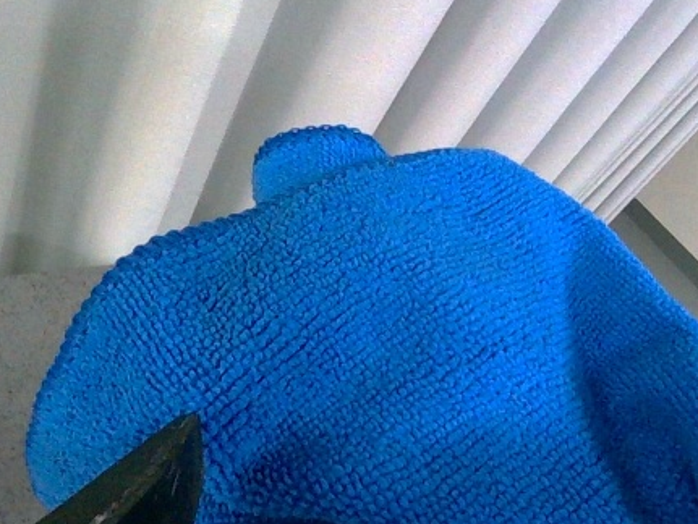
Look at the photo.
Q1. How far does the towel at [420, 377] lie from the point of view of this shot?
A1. 4.5 in, roughly.

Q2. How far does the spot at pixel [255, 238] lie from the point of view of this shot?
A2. 4.9 in, roughly.

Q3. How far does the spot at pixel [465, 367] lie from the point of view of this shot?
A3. 4.5 in, roughly.

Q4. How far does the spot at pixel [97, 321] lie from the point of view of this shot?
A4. 4.6 in, roughly.

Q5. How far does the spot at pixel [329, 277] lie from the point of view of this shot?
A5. 4.7 in, roughly.

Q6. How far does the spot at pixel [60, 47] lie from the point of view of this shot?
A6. 17.4 in, roughly.

